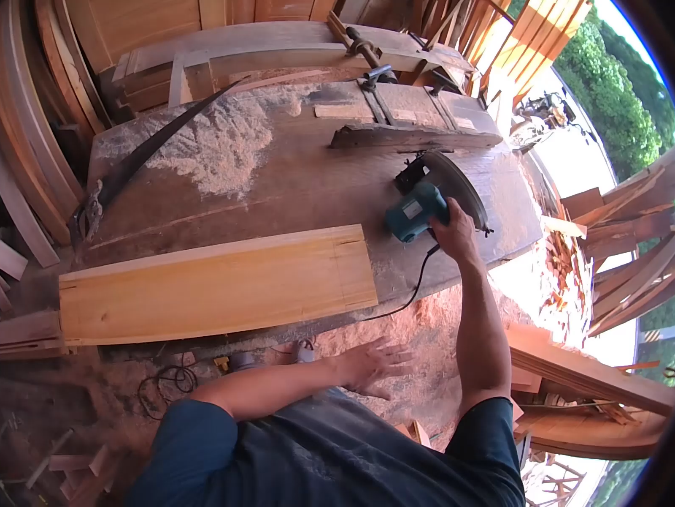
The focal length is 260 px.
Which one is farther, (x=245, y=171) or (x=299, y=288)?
(x=245, y=171)

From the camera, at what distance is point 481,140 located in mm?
754

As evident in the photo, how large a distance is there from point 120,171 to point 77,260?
0.271m

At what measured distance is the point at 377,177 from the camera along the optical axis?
2.180 ft

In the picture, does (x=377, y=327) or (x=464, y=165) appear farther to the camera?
(x=377, y=327)

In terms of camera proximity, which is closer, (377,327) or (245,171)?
(245,171)

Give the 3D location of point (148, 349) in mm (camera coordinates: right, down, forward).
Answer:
(-412, 215, 430)

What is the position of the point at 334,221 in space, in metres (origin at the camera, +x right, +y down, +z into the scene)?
(-0.007, -0.077, 0.619)

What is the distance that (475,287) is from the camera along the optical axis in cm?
38.8

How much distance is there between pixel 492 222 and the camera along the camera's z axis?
75.9 centimetres

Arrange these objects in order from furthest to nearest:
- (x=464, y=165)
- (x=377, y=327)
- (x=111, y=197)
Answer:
(x=377, y=327), (x=464, y=165), (x=111, y=197)

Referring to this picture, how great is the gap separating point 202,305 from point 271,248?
183 millimetres

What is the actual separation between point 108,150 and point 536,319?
3.226 meters

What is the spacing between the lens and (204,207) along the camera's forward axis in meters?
0.533

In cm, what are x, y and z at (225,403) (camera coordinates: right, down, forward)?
(-14.6, 20.6, 28.7)

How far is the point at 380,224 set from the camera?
2.061 ft

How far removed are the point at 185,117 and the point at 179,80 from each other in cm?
28.7

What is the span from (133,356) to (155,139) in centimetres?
57.3

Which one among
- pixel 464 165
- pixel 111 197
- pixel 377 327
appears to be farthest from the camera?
pixel 377 327

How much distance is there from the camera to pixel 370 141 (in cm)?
64.5

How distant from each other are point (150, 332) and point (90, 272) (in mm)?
219

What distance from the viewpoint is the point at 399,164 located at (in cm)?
69.8

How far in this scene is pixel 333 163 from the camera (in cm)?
64.4
